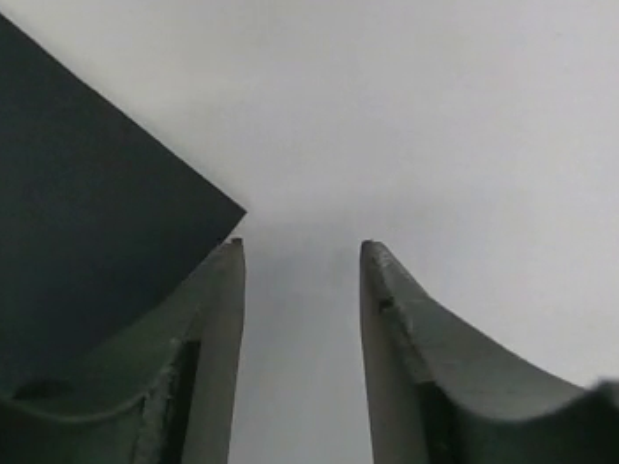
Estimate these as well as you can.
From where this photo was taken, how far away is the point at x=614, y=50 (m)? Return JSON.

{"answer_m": 0.15}

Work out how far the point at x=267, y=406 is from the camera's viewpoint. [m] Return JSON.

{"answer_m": 0.19}

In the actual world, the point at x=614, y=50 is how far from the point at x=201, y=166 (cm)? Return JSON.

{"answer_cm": 10}

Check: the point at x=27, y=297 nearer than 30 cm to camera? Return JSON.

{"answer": true}

